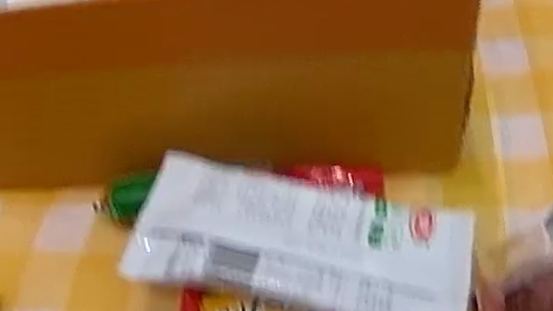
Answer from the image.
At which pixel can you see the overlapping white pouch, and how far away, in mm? (306, 257), 268 millimeters
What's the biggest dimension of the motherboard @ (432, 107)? not in view
